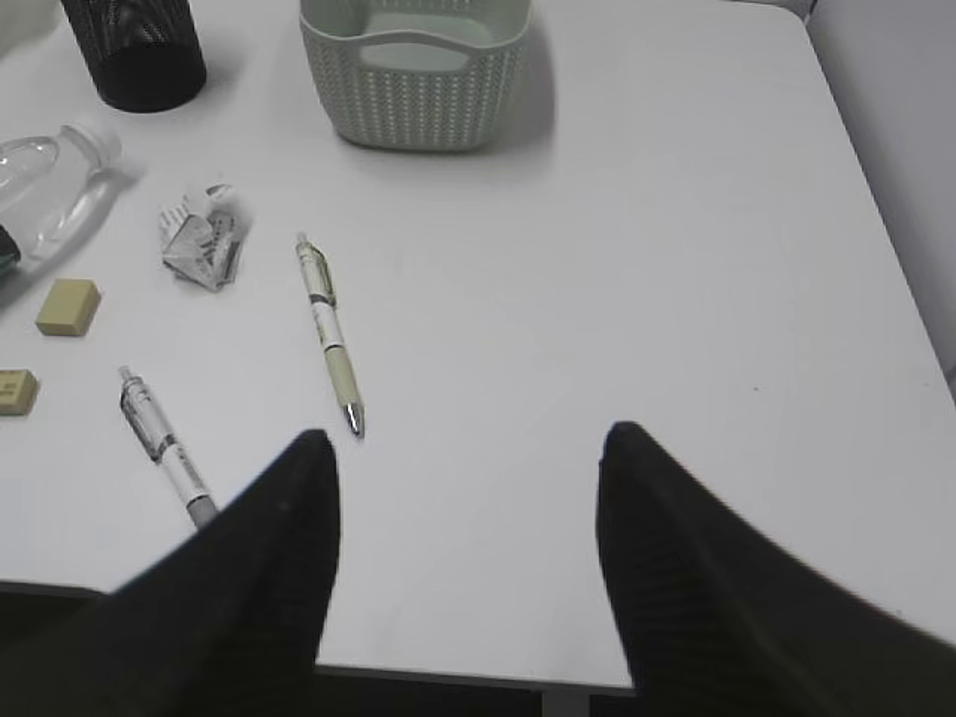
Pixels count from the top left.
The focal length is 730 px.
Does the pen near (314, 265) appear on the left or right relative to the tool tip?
left
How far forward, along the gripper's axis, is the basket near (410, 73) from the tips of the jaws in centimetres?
37.4
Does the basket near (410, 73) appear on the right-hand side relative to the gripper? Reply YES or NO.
NO
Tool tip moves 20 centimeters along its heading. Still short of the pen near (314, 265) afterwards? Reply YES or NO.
YES
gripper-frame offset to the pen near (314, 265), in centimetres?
8.9 left, 7.2 down and 31.7 forward
